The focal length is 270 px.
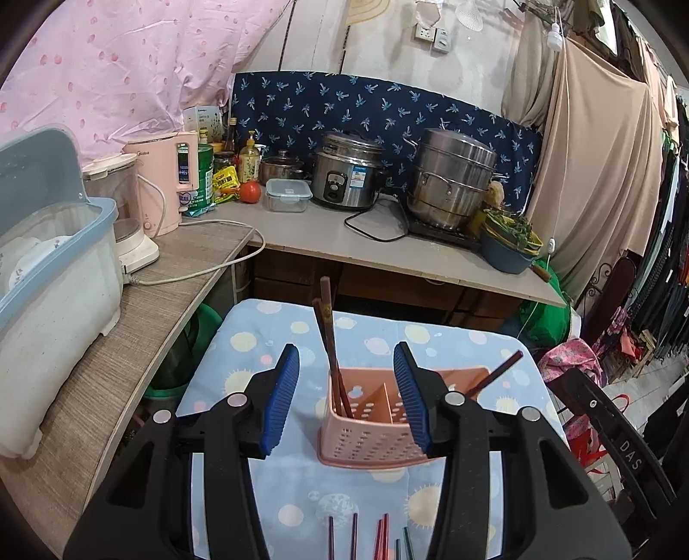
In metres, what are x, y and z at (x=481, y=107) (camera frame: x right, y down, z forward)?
(0.669, -0.845, 0.969)

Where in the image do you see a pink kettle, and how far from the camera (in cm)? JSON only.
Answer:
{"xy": [166, 181], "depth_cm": 49.2}

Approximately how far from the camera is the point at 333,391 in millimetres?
238

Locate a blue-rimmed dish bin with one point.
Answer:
[56, 276]

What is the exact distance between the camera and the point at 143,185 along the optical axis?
0.44 meters

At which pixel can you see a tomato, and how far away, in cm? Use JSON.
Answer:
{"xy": [250, 192], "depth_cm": 82.5}

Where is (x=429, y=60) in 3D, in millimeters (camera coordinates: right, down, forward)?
(392, -1011, 868)

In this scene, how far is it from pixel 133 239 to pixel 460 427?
0.61m

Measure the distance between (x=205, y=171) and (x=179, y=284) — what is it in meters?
0.41

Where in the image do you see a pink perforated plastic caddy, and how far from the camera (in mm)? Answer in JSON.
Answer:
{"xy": [379, 424], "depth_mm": 205}

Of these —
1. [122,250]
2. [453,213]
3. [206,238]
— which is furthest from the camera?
[453,213]

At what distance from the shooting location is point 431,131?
2.411 ft

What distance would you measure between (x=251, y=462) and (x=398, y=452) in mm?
184

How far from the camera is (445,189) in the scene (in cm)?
76.2

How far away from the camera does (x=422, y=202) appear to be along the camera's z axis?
84.1cm

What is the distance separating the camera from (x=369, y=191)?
0.91 meters

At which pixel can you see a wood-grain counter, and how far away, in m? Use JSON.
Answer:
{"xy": [129, 345], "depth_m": 0.285}

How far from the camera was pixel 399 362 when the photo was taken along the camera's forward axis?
0.368 ft

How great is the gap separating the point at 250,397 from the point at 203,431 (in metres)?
0.02

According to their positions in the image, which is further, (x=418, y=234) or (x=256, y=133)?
(x=256, y=133)

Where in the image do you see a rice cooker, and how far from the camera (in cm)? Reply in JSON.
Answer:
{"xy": [347, 170], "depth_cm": 83.0}

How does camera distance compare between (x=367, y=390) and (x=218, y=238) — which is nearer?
(x=367, y=390)

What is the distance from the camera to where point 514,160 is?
0.93 metres
